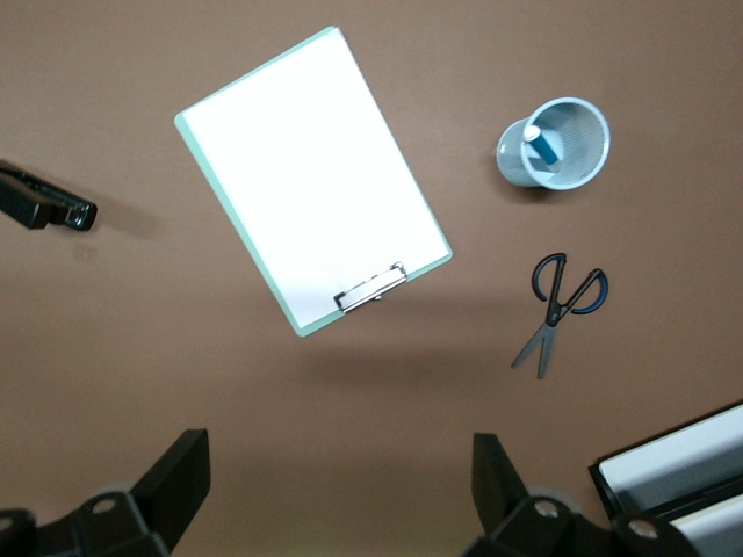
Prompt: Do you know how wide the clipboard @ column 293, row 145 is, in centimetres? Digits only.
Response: 22

